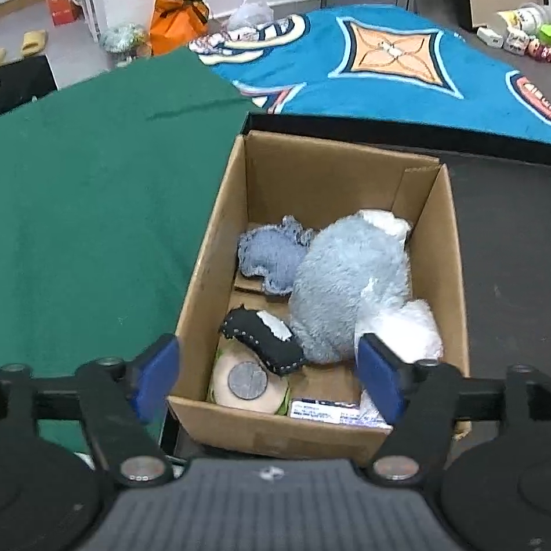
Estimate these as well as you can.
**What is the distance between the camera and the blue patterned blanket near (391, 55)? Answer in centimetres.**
57.9 centimetres

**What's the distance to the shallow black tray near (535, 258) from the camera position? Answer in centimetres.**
35.4 centimetres

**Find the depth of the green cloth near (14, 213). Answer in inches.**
16.4 inches

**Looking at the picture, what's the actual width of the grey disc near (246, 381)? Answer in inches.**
1.0 inches

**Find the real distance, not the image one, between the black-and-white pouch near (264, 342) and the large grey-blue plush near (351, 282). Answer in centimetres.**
6.2 centimetres

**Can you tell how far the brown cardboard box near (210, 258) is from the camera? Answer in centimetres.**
24.7 centimetres

